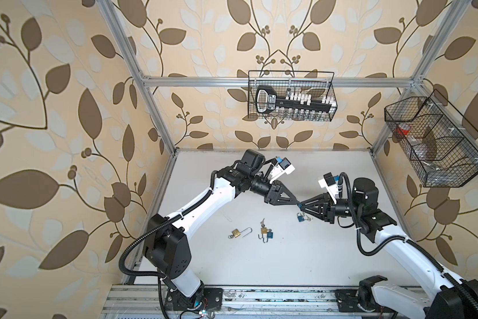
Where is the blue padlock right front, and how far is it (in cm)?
(300, 218), 95.3 cm
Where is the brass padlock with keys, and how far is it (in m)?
(263, 230), 0.917 m
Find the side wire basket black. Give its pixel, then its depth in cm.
(444, 150), 74.0 cm
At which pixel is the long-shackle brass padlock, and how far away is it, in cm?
(235, 233), 91.0 cm
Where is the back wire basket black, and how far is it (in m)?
(318, 84), 0.925 m
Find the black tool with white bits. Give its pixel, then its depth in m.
(267, 101), 0.863 m
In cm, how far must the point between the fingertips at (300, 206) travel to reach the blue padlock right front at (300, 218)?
27.3
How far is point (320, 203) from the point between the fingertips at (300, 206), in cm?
7.1
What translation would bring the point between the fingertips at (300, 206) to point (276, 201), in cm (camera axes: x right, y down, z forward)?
-8.1, -2.1, -4.1
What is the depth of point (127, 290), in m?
0.786
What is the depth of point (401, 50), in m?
0.851
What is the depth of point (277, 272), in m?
0.821
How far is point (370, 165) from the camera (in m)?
1.172
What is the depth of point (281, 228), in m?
0.935
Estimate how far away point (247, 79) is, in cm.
91.1
